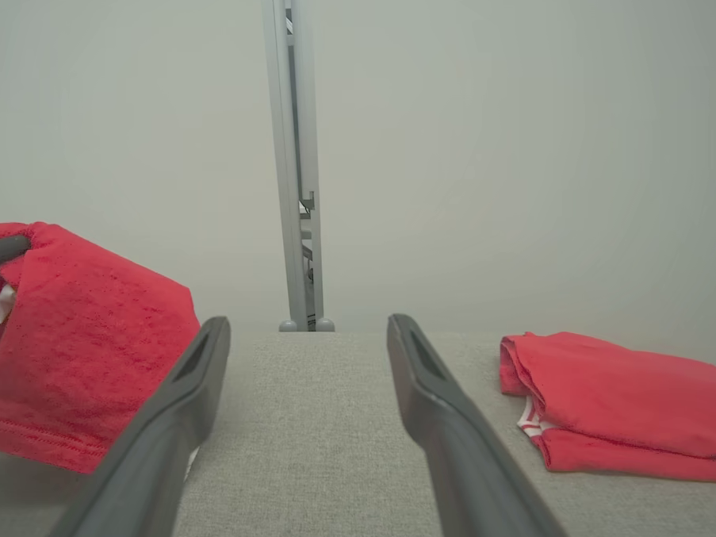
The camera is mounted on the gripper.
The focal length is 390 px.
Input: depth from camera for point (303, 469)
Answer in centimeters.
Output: ~25.8 cm
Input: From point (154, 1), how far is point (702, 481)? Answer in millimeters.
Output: ~861 mm
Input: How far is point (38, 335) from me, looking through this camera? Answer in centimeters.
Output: ~19.0 cm
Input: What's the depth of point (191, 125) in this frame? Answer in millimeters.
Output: ~667 mm
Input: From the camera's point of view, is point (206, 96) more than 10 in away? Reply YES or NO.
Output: YES
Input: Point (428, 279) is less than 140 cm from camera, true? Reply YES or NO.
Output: YES
